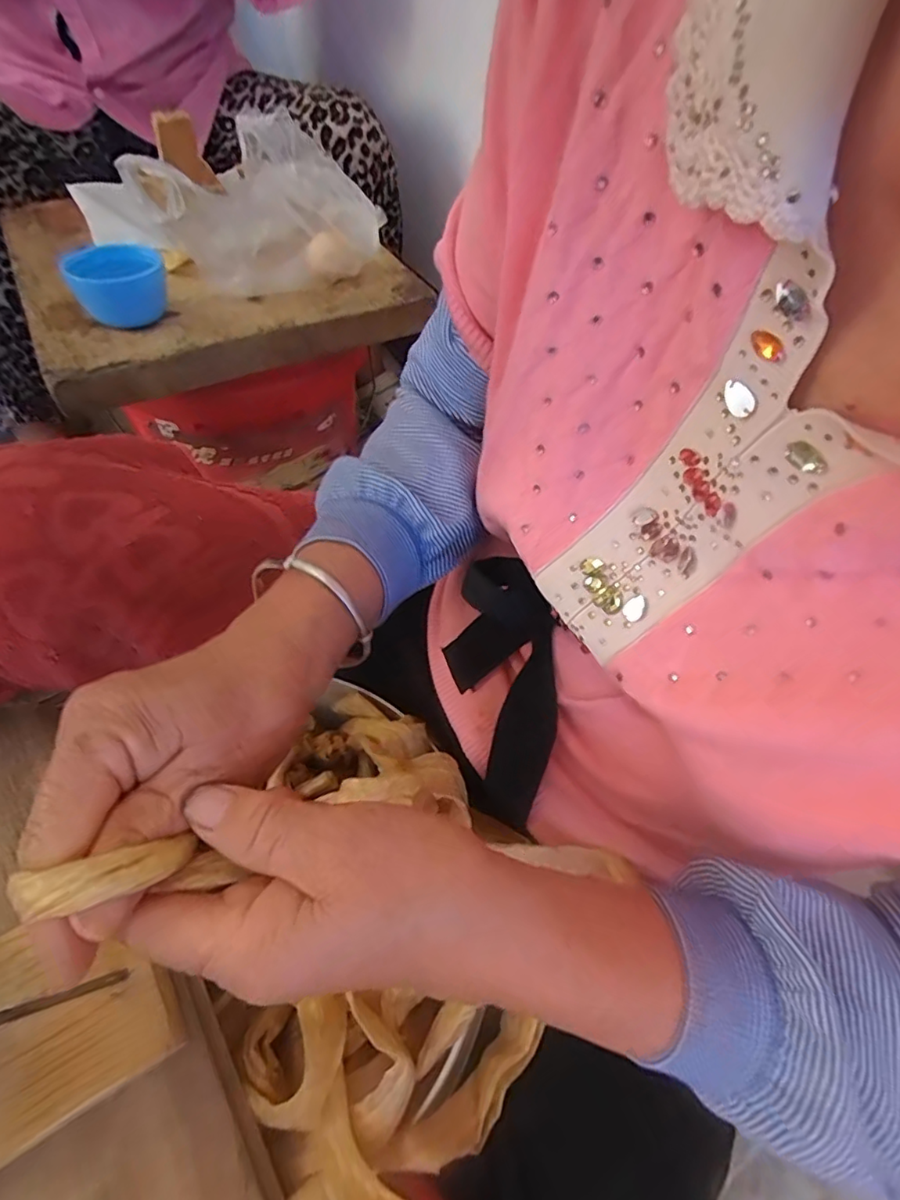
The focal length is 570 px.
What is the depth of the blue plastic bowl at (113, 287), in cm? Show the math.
Opposite edges: (60, 274), (166, 274)
Physical size ≈ 9.7 cm
Size in pixels = 166 − 60 = 106 px
Distance = focal length × physical size / size in pixels = 570 × 9.7 / 106 = 52.2 cm
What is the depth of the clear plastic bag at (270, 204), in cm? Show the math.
Opposite edges: (158, 209), (384, 209)
Physical size ≈ 23.2 cm
Size in pixels = 384 − 158 = 226 px
Distance = focal length × physical size / size in pixels = 570 × 23.2 / 226 = 58.5 cm
